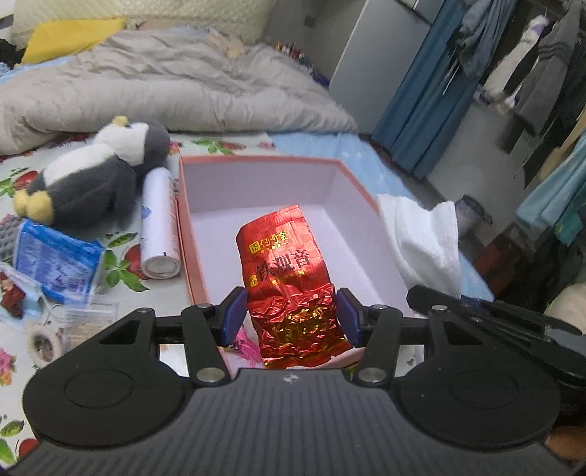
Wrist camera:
**What's the range from the camera to the crinkled red foil packet at (291,289)? Round it. Write numbers in words.**
Sixteen centimetres

**Which is the more distant of the spot at pixel (362,345) and the spot at pixel (136,97)?**
The spot at pixel (136,97)

**Guess how far the spot at pixel (347,115) is from the lens. Round it. Write numbers in words.**
Ninety-seven centimetres

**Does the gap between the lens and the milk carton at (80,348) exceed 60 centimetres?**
Not in the image

